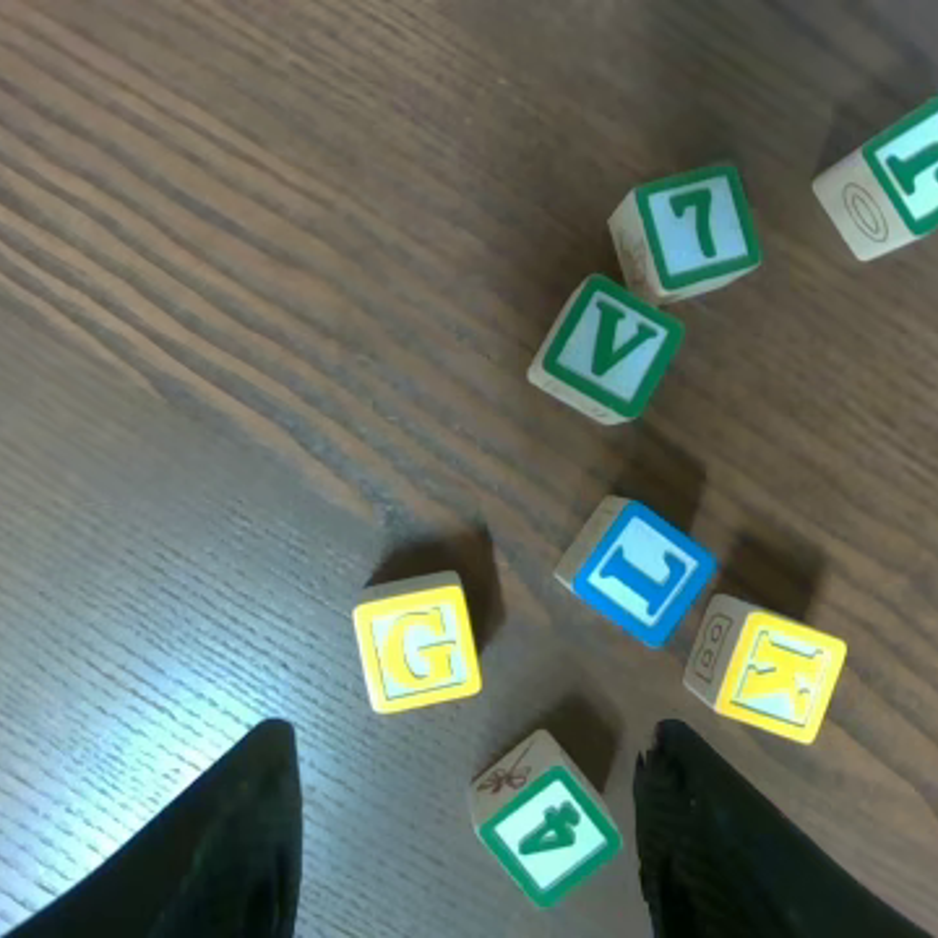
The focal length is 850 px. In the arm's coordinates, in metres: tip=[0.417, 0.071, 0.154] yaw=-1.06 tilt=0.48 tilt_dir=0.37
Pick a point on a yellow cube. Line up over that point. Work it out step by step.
Yellow cube: pixel (412, 624)
Where the gripper would land: (421, 605)
Offset right in the image: about -0.003 m
Offset up in the image: about -0.005 m
Image right, in the arm's axes = (cos(yaw), sin(yaw)) = (cos(-1.06), sin(-1.06)) = (0.489, -0.872)
Image up, in the arm's axes = (-sin(yaw), cos(yaw)) = (0.872, 0.489)
Move = offset right * image right + offset up * image up = -0.003 * (0.489, -0.872) + (-0.005) * (0.872, 0.489) = (-0.006, 0.000) m
Goal = tip + move = (0.417, 0.071) + (-0.006, 0.000) = (0.411, 0.071) m
Distance to move = sqrt((-0.006)^2 + 0.000^2) = 0.006 m
Already lined up (within 0.02 m)? 0.006 < 0.02, so yes
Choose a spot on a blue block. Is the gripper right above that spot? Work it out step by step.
Blue block: pixel (644, 574)
Where the gripper would land: (421, 605)
Offset right in the image: about 0.059 m
Offset up in the image: about 0.008 m
Image right, in the arm's axes = (cos(yaw), sin(yaw)) = (cos(-1.06), sin(-1.06)) = (0.489, -0.872)
Image up, in the arm's axes = (-sin(yaw), cos(yaw)) = (0.872, 0.489)
Move = offset right * image right + offset up * image up = 0.059 * (0.489, -0.872) + 0.008 * (0.872, 0.489) = (0.036, -0.048) m
Goal = tip + move = (0.417, 0.071) + (0.036, -0.048) = (0.453, 0.023) m
Distance to move = sqrt(0.036^2 + (-0.048)^2) = 0.060 m
Lined up (within 0.02 m)? 0.060 >= 0.02, so no
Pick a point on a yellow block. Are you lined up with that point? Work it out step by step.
Yellow block: pixel (788, 655)
Where the gripper would land: (421, 605)
Offset right in the image: about 0.100 m
Offset up in the image: about -0.014 m
Image right, in the arm's axes = (cos(yaw), sin(yaw)) = (cos(-1.06), sin(-1.06)) = (0.489, -0.872)
Image up, in the arm's axes = (-sin(yaw), cos(yaw)) = (0.872, 0.489)
Move = offset right * image right + offset up * image up = 0.100 * (0.489, -0.872) + (-0.014) * (0.872, 0.489) = (0.037, -0.094) m
Goal = tip + move = (0.417, 0.071) + (0.037, -0.094) = (0.454, -0.023) m
Distance to move = sqrt(0.037^2 + (-0.094)^2) = 0.101 m
Lined up (within 0.02 m)? 0.101 >= 0.02, so no
